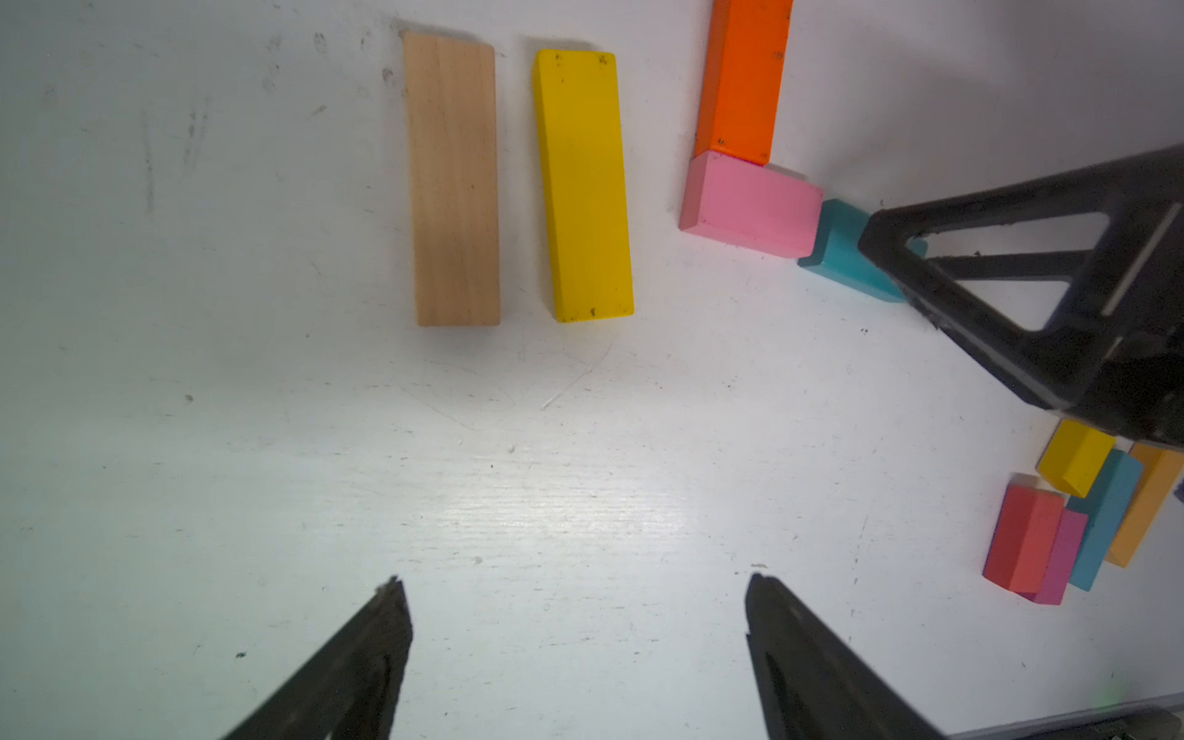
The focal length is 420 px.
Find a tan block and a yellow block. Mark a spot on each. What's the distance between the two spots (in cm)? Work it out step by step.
Tan block: pixel (456, 179), depth ≈ 14.3 cm
Yellow block: pixel (582, 185), depth ≈ 15.3 cm
Difference across the image ≈ 4.4 cm
Depth difference = 15.3 - 14.3 = 1.0 cm
Distance = √(difference across the image² + depth difference²) = √(4.4² + 1.0²) = 4.5 cm
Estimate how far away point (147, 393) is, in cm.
13.5
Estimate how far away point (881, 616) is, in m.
0.242
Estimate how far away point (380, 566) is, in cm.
16.2
